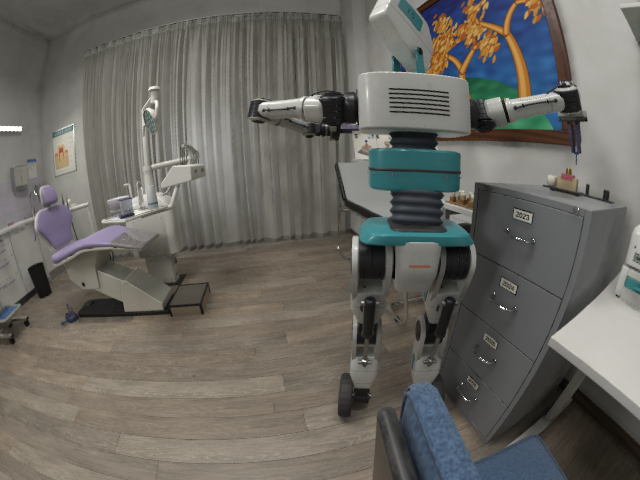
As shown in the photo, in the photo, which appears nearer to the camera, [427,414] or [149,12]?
[427,414]

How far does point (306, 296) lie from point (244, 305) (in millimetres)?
504

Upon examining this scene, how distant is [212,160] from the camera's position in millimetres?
2881

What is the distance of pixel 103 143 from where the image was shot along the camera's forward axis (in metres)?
2.354

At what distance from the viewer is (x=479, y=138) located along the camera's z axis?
1.351 meters

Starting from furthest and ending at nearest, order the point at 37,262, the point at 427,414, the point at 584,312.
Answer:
the point at 37,262, the point at 584,312, the point at 427,414

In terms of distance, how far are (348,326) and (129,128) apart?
10.978ft

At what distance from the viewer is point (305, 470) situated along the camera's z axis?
2.366 feet

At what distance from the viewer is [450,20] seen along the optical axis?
1.236m

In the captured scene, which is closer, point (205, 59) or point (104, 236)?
point (104, 236)

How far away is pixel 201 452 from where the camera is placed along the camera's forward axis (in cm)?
75.2

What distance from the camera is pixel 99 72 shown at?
2.030 meters

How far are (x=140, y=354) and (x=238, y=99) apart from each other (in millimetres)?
2862

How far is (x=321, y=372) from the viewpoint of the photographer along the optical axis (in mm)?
1266

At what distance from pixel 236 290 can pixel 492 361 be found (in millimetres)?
1983

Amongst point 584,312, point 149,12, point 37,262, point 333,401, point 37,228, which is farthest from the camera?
point 149,12

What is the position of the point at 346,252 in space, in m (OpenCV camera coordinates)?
(0.304, 0.143, 2.946)

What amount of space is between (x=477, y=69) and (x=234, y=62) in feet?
8.739

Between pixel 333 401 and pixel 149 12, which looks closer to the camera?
pixel 333 401

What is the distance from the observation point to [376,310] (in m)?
0.815

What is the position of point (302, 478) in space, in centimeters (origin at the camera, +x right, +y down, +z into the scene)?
(-6.7, 91.0, 68.5)

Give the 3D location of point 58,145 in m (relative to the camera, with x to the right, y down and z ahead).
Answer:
(-3.951, -1.428, 2.259)

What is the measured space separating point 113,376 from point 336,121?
1798 millimetres
